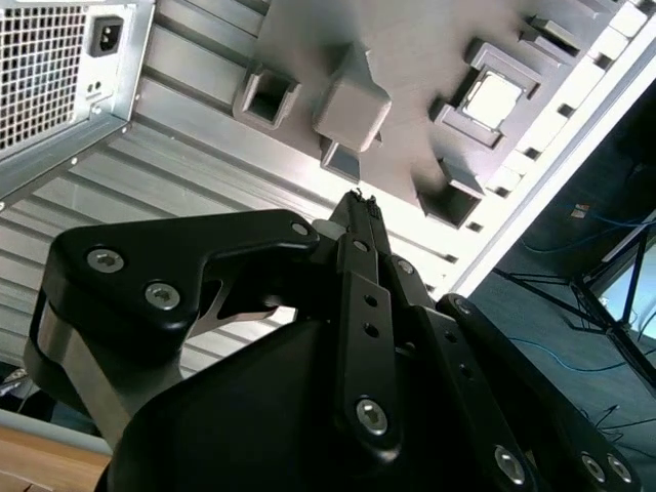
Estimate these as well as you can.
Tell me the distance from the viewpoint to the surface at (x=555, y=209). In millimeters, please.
1298 millimetres

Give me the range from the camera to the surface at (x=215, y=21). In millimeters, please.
295 millimetres

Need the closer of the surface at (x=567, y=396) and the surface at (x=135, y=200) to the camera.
the surface at (x=135, y=200)

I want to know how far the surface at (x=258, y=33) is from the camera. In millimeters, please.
297 millimetres

